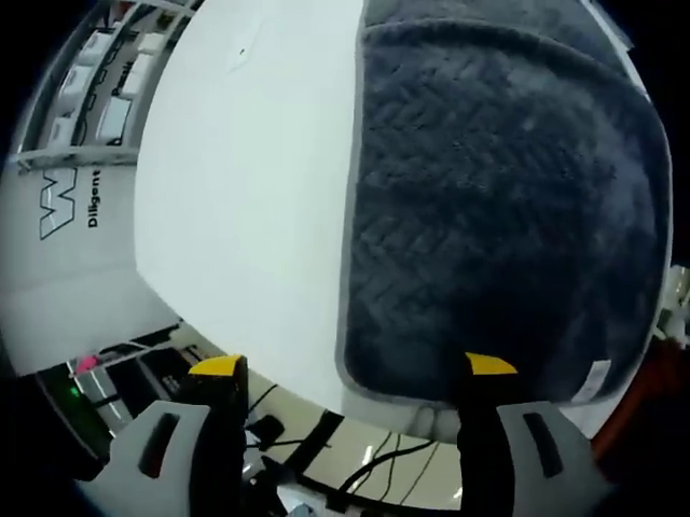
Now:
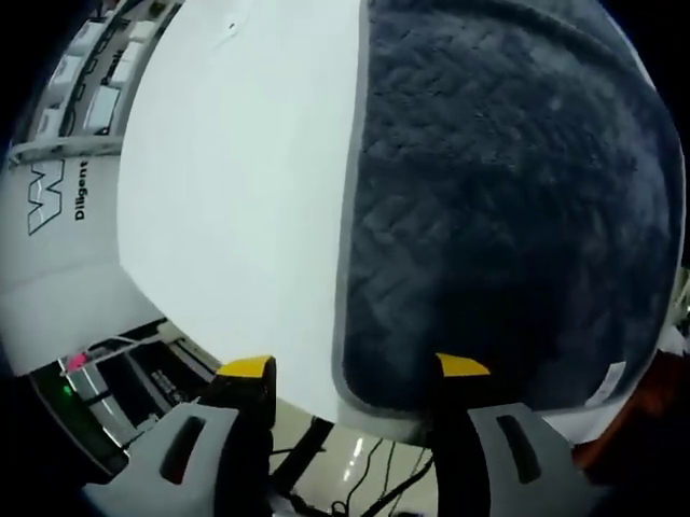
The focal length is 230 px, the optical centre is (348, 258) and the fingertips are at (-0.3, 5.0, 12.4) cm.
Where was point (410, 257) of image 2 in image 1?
[398, 266]
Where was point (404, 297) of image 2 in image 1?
[395, 299]
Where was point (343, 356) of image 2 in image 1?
[345, 349]
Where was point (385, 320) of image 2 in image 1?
[379, 319]
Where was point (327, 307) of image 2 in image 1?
[330, 307]
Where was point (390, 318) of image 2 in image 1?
[384, 317]
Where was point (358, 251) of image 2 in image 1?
[357, 260]
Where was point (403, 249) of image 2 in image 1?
[392, 260]
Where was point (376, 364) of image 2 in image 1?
[373, 356]
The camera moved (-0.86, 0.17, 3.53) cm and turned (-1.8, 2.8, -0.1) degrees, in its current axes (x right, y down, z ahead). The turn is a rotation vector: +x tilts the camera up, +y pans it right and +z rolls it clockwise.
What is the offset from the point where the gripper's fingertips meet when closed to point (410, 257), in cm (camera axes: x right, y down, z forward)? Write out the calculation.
In image 1: (398, 266)
Lens distortion: small
With the camera's turn undone = (398, 266) rotated by (1.8, -2.8, 0.1) degrees = (386, 259)
Shift in x = 386 − 410 = -24 px
Pixels from centre = 386 − 348 = 38 px
Depth = (focal length × move right − pixels from centre × move ahead) / shift = (230 × (-0.86) − 38 × 3.53) / (-24) = (-197.8 − 134.14) / (-24) = -331.94 / (-24) = 13.8 cm
Right of the camera = (x − centre x) × depth / focal length = (410 − 348) × 13.8 / 230 = 3.7 cm
Down from the camera = (y − centre y) × depth / focal length = (257 − 258) × 13.8 / 230 = -0.1 cm
From the fingertips = (right, down, depth) − fingertips = (3.7, -0.1, 13.8) − (-0.3, 5.0, 12.4) = (4.0, -5.1, 1.4) cm
Would the fingertips close on that exact spot? no
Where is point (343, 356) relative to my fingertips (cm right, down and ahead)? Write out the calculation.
In image 1: (345, 349)
Lens distortion: small
With the camera's turn undone = (345, 349) rotated by (1.8, -2.8, 0.1) degrees = (334, 341)
Shift in y = 341 − 356 = -15 px
Pixels from centre = 341 − 258 = 83 px
Depth = (focal length × move down − pixels from centre × move ahead) / shift = (230 × 0.17 − 83 × 3.53) / (-15) = (39.1 − 292.99) / (-15) = -253.89 / (-15) = 16.9 cm
Right of the camera ≈ -0.4 cm
Down from the camera ≈ 7.7 cm
From the fingertips = (right, down, depth) − fingertips = (-0.4, 7.7, 16.9) − (-0.3, 5.0, 12.4) = (-0.1, 2.7, 4.5) cm
Would the fingertips close on that exact spot? no
